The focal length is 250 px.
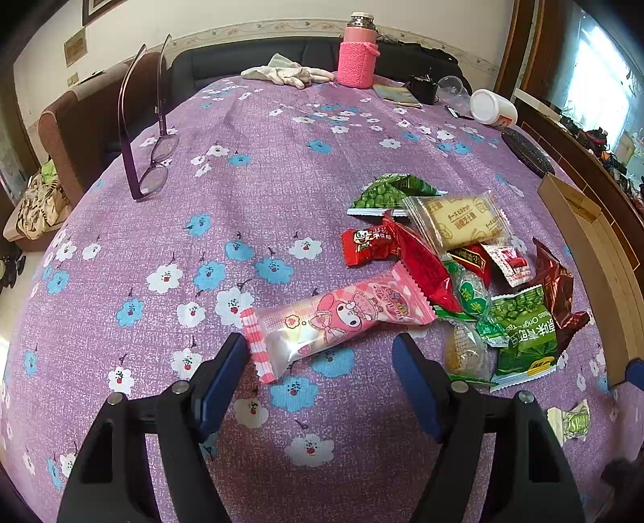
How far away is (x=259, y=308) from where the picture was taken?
0.437 feet

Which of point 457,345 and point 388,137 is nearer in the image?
point 457,345

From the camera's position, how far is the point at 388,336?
5.11 inches

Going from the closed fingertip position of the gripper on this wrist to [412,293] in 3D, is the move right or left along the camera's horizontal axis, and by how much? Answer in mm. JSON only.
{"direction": "right", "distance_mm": 49}

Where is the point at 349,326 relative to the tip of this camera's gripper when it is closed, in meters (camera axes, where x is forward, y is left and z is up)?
(-0.023, -0.013, 0.010)

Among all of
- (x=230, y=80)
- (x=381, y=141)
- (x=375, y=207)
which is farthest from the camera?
(x=230, y=80)

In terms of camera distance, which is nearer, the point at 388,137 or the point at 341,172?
the point at 341,172

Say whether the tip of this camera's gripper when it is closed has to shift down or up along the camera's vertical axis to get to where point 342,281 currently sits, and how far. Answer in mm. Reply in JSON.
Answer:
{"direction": "up", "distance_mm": 29}

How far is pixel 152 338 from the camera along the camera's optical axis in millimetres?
116

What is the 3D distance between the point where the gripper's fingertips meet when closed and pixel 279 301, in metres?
0.029

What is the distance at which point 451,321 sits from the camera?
12.3 cm

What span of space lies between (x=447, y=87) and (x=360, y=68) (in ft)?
0.670

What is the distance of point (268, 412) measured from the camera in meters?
0.102

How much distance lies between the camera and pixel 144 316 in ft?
0.402

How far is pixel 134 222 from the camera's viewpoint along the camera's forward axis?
16.6 centimetres

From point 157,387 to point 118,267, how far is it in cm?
9.9

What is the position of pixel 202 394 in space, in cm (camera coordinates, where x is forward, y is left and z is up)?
(6.5, 3.8, -3.9)

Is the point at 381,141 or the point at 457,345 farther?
the point at 381,141

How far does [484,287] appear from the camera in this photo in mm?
132

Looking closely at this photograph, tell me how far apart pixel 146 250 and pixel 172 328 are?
0.071m

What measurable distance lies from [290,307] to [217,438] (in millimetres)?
76

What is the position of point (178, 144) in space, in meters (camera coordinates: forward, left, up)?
(0.238, 0.173, 0.155)

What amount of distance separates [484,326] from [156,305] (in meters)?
0.200

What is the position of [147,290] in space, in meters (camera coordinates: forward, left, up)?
(0.133, 0.113, -0.013)

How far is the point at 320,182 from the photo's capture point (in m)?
0.203

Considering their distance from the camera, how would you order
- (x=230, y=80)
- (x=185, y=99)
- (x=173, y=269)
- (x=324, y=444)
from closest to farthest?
(x=324, y=444) → (x=173, y=269) → (x=230, y=80) → (x=185, y=99)

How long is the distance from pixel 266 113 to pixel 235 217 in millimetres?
212
